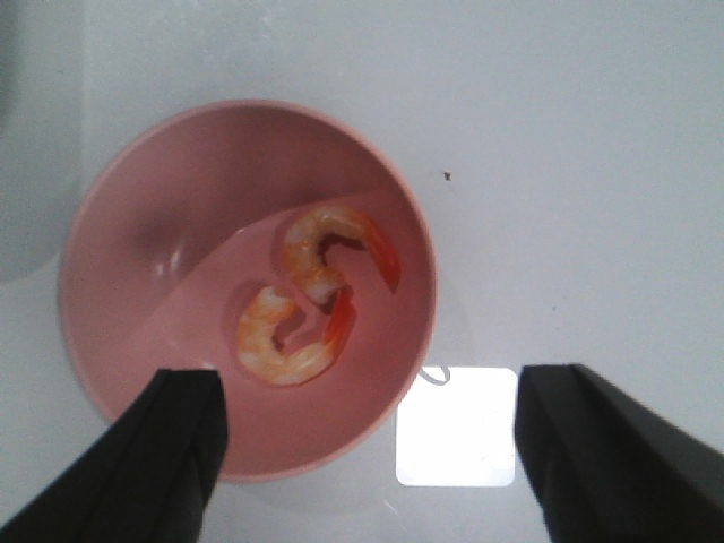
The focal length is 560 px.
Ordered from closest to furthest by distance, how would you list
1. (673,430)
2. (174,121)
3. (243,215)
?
(673,430) → (174,121) → (243,215)

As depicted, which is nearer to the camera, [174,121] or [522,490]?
[174,121]

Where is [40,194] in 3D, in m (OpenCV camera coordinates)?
(-0.150, -0.030, 0.264)

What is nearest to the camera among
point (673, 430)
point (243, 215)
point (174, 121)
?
point (673, 430)

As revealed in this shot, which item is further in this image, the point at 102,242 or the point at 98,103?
the point at 98,103

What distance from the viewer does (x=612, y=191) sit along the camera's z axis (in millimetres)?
263

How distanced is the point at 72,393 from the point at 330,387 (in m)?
0.125

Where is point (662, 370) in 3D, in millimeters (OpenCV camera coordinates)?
(141, 52, 262)

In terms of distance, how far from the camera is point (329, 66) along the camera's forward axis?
264mm

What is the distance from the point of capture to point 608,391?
0.092 metres

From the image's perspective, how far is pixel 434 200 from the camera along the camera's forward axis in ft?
0.862

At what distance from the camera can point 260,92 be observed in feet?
0.867

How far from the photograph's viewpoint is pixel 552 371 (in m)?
0.103

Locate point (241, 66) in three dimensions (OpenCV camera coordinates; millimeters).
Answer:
(-55, -91, 264)

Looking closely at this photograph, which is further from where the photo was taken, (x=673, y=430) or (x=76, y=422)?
(x=76, y=422)

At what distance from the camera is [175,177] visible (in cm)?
22.0

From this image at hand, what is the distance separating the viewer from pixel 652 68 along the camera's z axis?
10.41 inches

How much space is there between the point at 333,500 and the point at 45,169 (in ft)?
0.675

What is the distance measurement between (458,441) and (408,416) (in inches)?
1.02

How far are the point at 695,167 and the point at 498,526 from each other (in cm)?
19.1

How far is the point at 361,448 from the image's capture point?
26.2cm

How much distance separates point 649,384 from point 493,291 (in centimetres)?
8.4

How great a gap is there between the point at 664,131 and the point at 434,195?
0.111m
